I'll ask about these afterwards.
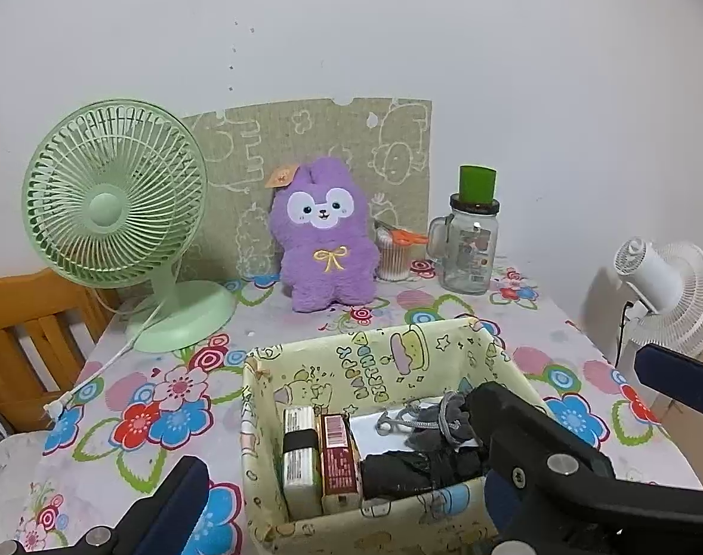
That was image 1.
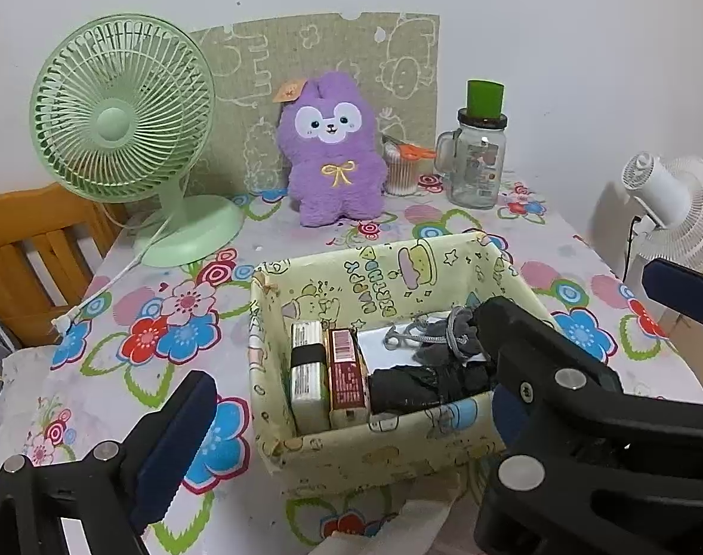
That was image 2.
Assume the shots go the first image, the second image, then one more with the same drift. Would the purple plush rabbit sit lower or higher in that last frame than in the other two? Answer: Higher.
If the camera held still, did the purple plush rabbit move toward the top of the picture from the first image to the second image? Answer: Yes.
